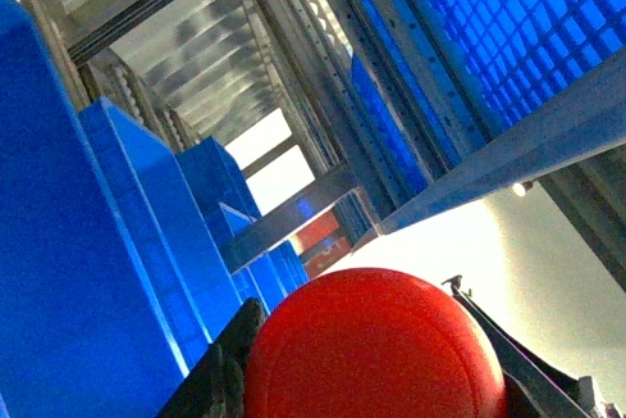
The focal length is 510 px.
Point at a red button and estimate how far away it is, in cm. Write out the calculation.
Position in the image: (377, 385)
Edges: (245, 387), (505, 387)
Span in the image = 505 - 245 = 260 px
Real span ~ 3.7 cm
Distance = focal length * real span / span in the image = 510 * 3.7 / 260 = 7.3 cm
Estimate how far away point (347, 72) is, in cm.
83.1
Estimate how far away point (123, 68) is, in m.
1.23
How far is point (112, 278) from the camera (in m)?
0.43
